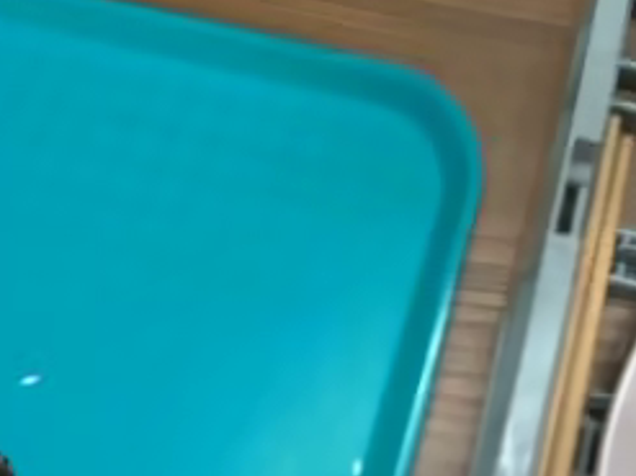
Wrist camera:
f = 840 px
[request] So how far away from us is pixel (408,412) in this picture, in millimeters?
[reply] about 297 millimeters
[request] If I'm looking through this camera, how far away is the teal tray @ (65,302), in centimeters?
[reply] about 33.9 centimeters
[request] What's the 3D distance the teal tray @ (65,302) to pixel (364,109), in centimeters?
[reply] about 14.1 centimeters
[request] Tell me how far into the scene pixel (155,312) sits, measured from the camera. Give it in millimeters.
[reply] about 333 millimeters
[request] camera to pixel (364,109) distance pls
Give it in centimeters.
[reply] about 34.8 centimeters
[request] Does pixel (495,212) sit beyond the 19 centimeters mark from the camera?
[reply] yes
